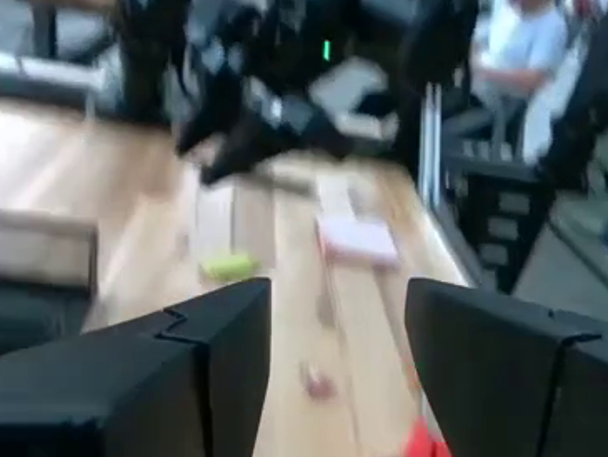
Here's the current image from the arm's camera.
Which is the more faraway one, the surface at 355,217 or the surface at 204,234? the surface at 355,217
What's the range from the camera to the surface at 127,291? 40.2 cm
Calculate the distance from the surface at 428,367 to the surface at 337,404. 26.9 cm
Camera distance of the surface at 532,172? 78.3 cm
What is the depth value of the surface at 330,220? 55.6 cm
